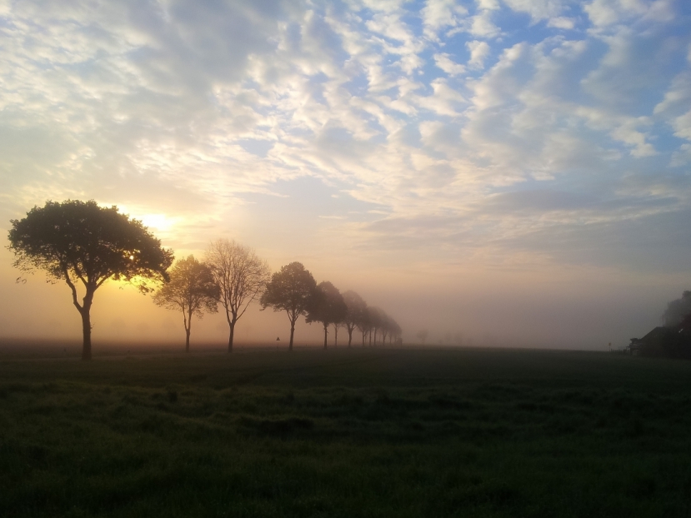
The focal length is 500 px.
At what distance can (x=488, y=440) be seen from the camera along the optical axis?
638 inches

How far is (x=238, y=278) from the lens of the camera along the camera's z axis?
237ft

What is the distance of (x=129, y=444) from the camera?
12.5 meters

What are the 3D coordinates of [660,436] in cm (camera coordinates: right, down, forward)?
(1061, 600, 1685)

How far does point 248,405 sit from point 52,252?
98.0ft

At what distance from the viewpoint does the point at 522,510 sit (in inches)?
341

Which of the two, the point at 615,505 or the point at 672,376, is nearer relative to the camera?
the point at 615,505

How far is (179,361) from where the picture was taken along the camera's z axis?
42.0 metres

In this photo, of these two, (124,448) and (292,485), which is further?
(124,448)

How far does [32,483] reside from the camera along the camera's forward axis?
30.8 ft

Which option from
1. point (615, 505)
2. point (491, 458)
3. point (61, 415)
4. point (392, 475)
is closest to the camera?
point (615, 505)

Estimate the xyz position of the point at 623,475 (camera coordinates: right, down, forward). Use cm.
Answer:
(609, 475, 1098)

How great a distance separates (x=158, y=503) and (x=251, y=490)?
1636 millimetres

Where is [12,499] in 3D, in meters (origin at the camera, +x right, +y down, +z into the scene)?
(-5.78, 4.18, 8.72)

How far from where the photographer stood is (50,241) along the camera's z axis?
1587 inches

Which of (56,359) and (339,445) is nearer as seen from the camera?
(339,445)

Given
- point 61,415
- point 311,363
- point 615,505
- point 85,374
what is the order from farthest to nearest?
point 311,363 > point 85,374 > point 61,415 > point 615,505

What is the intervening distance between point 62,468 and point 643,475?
12.3m

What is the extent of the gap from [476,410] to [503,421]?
6.40 feet

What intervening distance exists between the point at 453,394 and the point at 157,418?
46.4ft

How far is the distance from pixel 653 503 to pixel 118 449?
37.2 feet

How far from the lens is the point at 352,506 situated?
8.47 m

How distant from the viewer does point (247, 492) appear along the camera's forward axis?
931 centimetres
